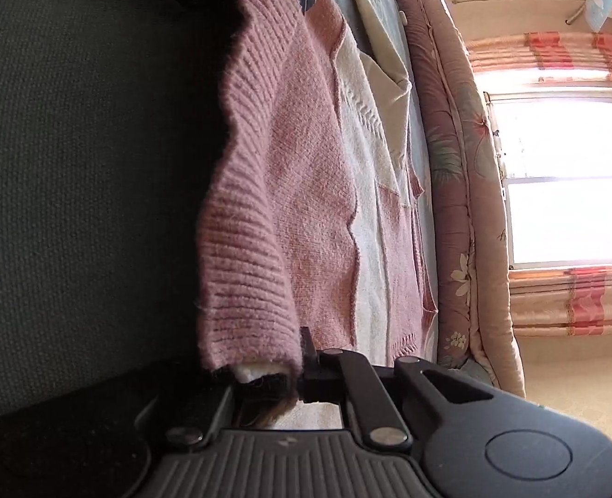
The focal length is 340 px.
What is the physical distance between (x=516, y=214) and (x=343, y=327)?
8.537ft

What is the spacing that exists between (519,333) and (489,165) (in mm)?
1766

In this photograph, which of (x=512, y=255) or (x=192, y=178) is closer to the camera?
(x=192, y=178)

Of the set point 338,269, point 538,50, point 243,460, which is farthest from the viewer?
point 538,50

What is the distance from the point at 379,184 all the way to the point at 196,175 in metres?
0.251

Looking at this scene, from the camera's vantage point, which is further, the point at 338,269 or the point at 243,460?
the point at 338,269

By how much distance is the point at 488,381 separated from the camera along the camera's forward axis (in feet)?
2.792

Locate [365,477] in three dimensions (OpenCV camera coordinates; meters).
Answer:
(0.010, 0.036, 0.045)

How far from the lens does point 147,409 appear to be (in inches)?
2.33

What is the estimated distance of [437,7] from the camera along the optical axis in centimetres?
92.7

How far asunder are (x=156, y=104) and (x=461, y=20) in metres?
2.971

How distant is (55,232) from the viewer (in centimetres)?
6.7

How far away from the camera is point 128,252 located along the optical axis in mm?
85

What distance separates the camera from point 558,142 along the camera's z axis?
6.827ft

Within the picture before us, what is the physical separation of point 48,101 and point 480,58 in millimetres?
2810

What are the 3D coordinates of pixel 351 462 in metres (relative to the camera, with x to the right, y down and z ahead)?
(0.008, 0.035, 0.049)

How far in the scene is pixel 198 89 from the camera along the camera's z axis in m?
0.110

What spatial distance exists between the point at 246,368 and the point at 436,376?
0.049 m

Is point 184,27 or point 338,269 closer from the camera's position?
point 184,27

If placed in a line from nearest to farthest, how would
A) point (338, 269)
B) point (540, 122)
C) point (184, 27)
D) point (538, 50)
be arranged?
point (184, 27), point (338, 269), point (538, 50), point (540, 122)

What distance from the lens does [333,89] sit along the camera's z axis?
0.784ft

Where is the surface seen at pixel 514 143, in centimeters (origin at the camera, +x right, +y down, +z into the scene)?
(162.7, -82.4, 224.7)

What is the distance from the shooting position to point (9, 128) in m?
0.054
